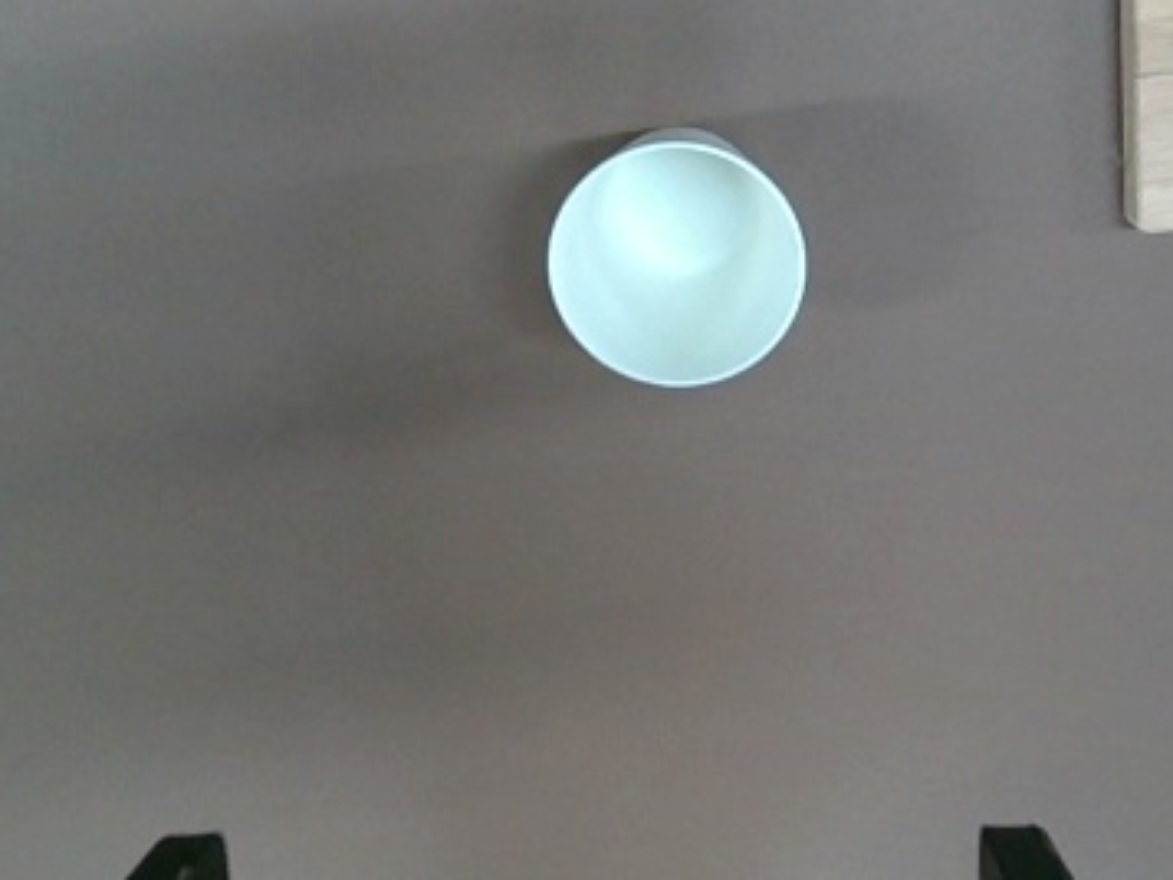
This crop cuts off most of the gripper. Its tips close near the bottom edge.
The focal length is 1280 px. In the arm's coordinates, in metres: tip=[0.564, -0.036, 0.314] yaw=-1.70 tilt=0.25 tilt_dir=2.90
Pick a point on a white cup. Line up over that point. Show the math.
White cup: pixel (675, 241)
Where the gripper would land: (673, 243)
Error right in the image ≈ 0.001 m
Error up in the image ≈ 0.000 m
Image right, in the arm's axes = (cos(yaw), sin(yaw)) = (cos(-1.70), sin(-1.70)) = (-0.129, -0.992)
Image up, in the arm's axes = (-sin(yaw), cos(yaw)) = (0.992, -0.129)
Move = error right × image right + error up × image up = 0.001 × (-0.129, -0.992) + 0.000 × (0.992, -0.129) = (0.000, -0.001) m
New position = tip + move = (0.564, -0.036) + (0.000, -0.001) = (0.564, -0.037) m
Distance to move = √(0.000² + (-0.001)²) = 0.001 m
Lined up before moving (within 0.02 m)? 0.001 < 0.02, so yes
